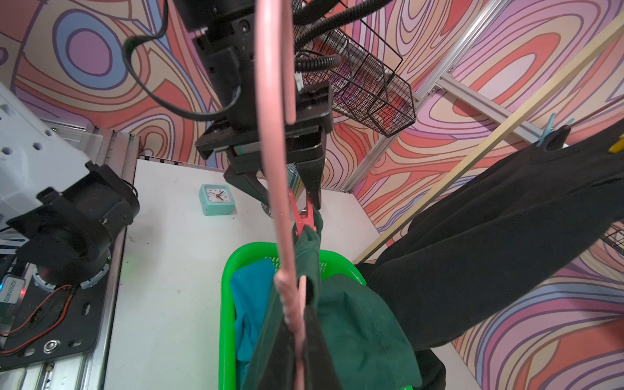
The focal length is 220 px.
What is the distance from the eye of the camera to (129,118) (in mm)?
476

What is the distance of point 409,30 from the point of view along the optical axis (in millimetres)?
563

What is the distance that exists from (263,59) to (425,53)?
76.8cm

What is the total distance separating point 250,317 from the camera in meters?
0.27

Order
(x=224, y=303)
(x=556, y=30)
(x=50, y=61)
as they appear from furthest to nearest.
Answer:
(x=556, y=30) → (x=50, y=61) → (x=224, y=303)

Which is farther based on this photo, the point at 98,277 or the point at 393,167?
the point at 393,167

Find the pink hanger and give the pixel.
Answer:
[273, 168]

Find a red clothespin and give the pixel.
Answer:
[302, 219]

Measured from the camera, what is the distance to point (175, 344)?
293 millimetres

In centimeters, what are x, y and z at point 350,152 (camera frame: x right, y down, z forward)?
(18.3, -14.7, 80.7)

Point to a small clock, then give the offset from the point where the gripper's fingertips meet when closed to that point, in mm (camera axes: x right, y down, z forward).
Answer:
[217,199], offset (-180, -41, 371)

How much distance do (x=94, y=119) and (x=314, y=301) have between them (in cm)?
59.4

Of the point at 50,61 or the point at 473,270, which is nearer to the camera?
the point at 473,270

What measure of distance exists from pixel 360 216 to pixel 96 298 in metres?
0.70

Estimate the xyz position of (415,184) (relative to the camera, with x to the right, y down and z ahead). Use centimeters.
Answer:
(38.5, -3.1, 73.2)

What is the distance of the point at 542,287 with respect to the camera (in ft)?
1.61

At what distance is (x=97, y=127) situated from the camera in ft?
1.53

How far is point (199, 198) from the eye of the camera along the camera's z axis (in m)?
0.47

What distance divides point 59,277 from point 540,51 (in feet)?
3.26

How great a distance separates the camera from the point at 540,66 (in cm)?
52.6
